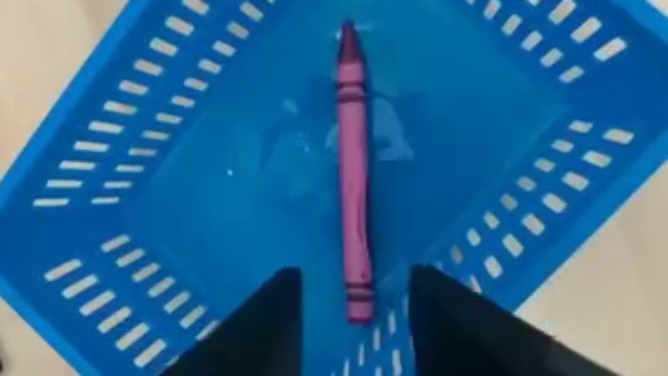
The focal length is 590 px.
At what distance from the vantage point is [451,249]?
0.181 m

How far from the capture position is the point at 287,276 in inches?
3.86

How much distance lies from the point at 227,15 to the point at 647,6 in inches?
4.10

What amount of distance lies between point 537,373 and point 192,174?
148 millimetres

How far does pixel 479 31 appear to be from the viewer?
178mm

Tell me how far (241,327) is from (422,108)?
12.0 centimetres

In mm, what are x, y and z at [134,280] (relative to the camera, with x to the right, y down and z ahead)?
(-64, 29, 186)

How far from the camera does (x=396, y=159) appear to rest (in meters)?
0.185

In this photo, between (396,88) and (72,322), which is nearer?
(72,322)

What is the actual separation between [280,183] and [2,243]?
8.2 centimetres

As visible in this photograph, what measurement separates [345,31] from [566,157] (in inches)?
2.84

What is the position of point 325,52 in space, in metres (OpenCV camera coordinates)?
(-0.003, -0.042, 0.185)

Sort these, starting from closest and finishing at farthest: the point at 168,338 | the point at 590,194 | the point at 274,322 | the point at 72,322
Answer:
the point at 274,322, the point at 590,194, the point at 72,322, the point at 168,338

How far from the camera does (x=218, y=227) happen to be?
196 millimetres

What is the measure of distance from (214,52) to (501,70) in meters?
0.085

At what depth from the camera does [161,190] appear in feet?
0.650

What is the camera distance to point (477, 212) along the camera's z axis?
0.181 m

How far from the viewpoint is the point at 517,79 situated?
178mm

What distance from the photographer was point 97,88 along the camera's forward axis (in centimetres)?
14.4

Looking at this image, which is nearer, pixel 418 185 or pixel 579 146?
pixel 579 146

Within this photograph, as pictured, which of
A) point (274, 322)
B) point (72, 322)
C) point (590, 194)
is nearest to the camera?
point (274, 322)

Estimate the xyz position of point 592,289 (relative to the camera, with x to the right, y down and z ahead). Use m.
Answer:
(0.077, 0.030, 0.180)

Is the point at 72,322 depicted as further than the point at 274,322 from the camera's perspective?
Yes
